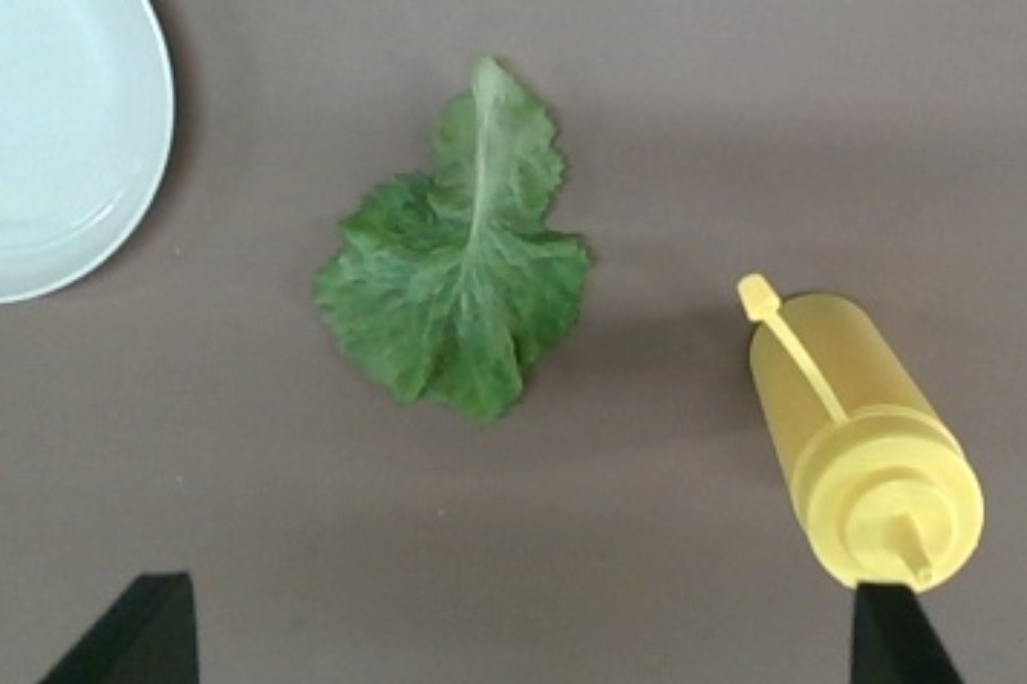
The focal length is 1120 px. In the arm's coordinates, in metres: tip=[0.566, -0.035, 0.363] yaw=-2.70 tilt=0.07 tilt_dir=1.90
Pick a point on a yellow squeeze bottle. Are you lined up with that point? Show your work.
Yellow squeeze bottle: pixel (881, 483)
Spot straight below the gripper: (585, 184)
Offset right in the image ≈ 0.100 m
Offset up in the image ≈ -0.073 m
Image right, in the arm's axes = (cos(yaw), sin(yaw)) = (cos(-2.70), sin(-2.70)) = (-0.904, -0.427)
Image up, in the arm's axes = (-sin(yaw), cos(yaw)) = (0.427, -0.904)
Move = offset right × image right + offset up × image up = 0.100 × (-0.904, -0.427) + (-0.073) × (0.427, -0.904) = (-0.122, 0.023) m
Target = tip + move = (0.566, -0.035) + (-0.122, 0.023) = (0.444, -0.012) m
Distance to move = √((-0.122)² + 0.023²) = 0.124 m
Lined up (within 0.02 m)? 0.124 ≥ 0.02, so no
